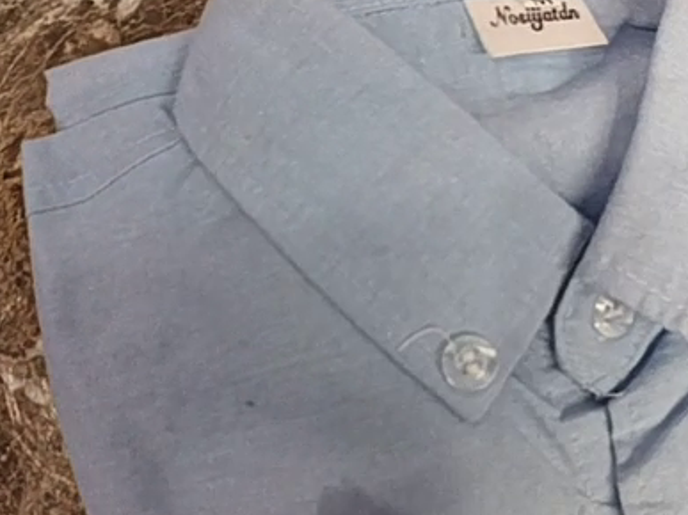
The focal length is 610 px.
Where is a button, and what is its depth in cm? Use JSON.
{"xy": [468, 363], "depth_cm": 12.3}
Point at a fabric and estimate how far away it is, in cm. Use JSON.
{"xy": [409, 306], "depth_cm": 12.3}
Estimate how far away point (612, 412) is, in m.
0.13
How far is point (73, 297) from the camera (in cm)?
12.9
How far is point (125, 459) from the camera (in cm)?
12.3
